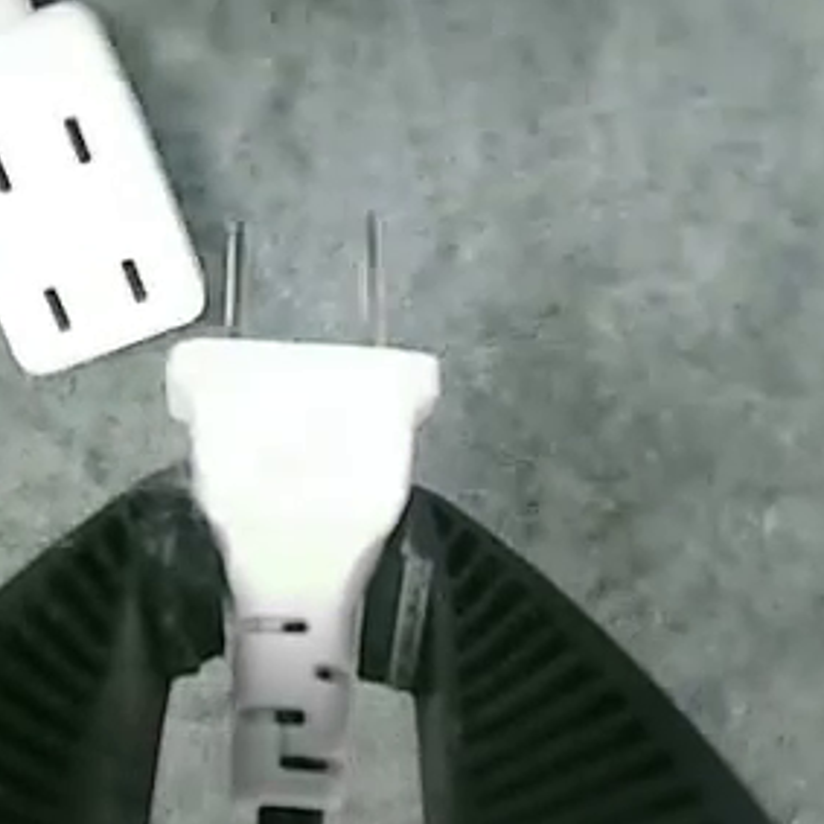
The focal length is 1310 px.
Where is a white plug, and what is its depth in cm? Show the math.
Location: (301, 435)
Endpoints: (277, 809), (304, 341)
Span in pixels = √((304 - 277)² + (809 - 341)²) = 469 px
Real span ≈ 4.3 cm
Depth = focal length · real span / span in pixels = 1310 · 4.3 / 469 = 12.0 cm
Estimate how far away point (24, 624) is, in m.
0.11
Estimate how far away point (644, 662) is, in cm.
25.2
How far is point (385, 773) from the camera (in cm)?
25.0
